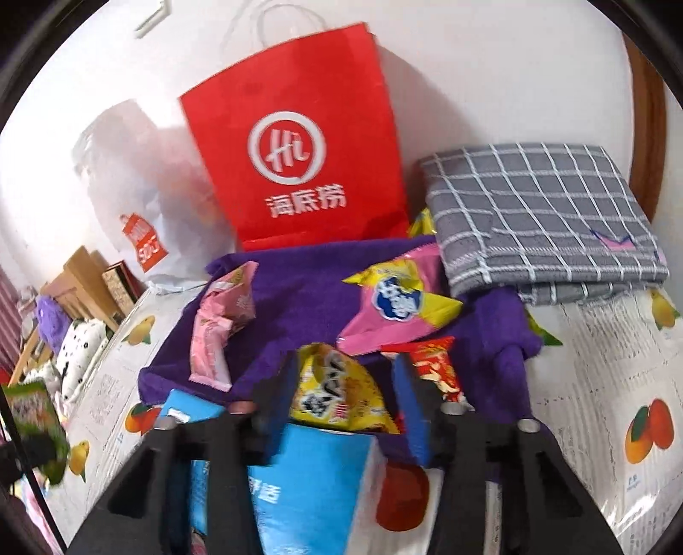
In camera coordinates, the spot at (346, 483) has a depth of 96 millimeters.
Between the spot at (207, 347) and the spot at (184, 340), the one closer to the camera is the spot at (207, 347).
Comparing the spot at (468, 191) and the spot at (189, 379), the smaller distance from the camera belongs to the spot at (189, 379).
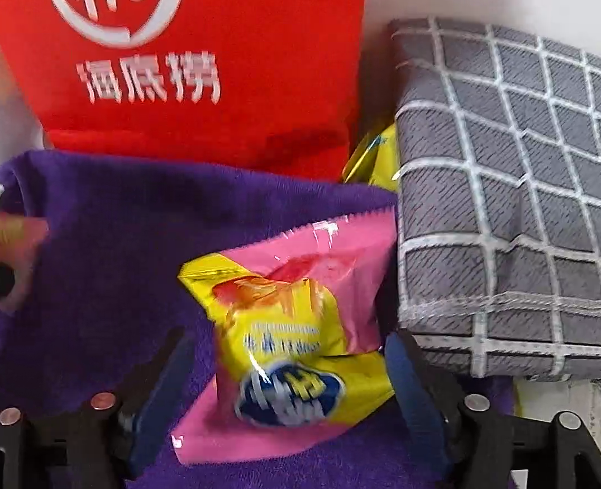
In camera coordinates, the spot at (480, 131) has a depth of 159 millimeters.
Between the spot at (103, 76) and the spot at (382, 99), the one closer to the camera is the spot at (103, 76).
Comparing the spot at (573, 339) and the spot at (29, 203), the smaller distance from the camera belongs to the spot at (573, 339).
